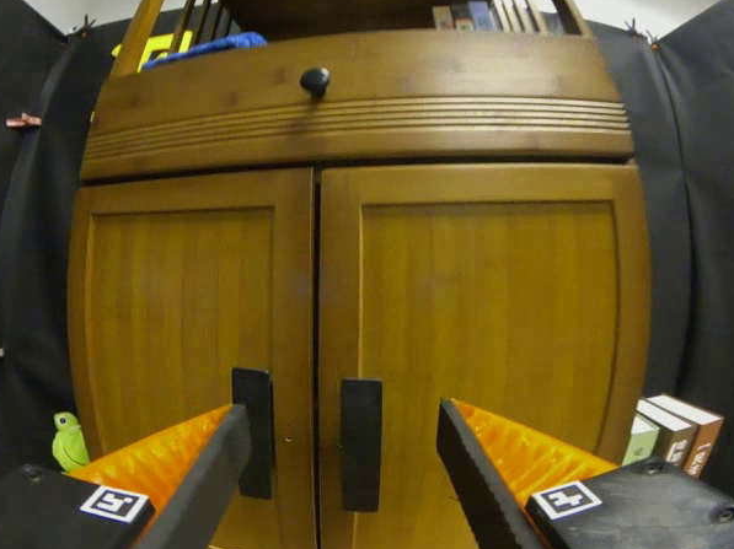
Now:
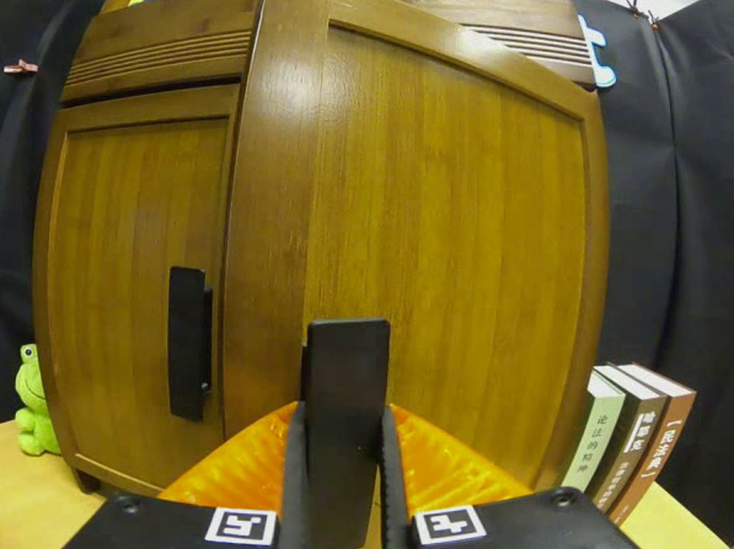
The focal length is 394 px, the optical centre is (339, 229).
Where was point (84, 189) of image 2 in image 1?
[119, 277]
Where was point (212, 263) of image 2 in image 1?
[268, 358]
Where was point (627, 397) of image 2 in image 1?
[661, 430]
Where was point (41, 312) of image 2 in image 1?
[83, 396]
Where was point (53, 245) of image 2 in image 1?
[90, 332]
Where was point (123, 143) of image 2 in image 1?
[158, 229]
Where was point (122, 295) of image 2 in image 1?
[173, 385]
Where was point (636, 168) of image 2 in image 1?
[648, 197]
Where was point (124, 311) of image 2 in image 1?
[177, 400]
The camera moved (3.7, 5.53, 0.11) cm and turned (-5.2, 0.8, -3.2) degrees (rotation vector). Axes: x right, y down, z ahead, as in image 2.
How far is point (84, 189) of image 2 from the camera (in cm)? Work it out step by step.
Match in image 1: (119, 277)
Lens distortion: too large to triangulate
Estimated depth ≈ 33.7 cm
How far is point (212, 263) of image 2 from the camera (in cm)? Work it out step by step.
Match in image 1: (268, 358)
Lens distortion: too large to triangulate
Estimated depth ≈ 31.1 cm
